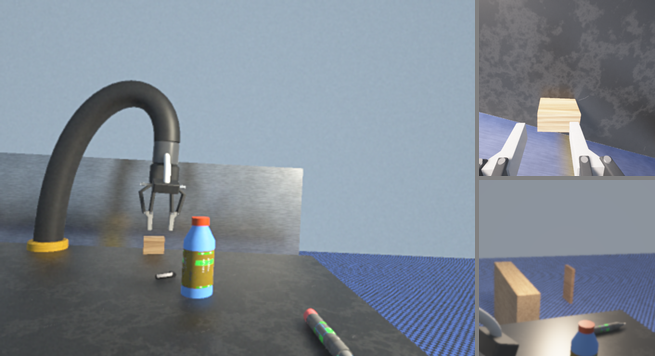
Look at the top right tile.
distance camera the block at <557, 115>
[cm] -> about 14.0cm
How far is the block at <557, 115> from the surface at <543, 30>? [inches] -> about 4.0in
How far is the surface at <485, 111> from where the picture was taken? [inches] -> about 6.8in
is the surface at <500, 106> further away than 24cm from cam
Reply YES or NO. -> NO
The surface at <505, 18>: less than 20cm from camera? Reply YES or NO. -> YES
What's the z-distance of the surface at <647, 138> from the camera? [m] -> about 0.225m
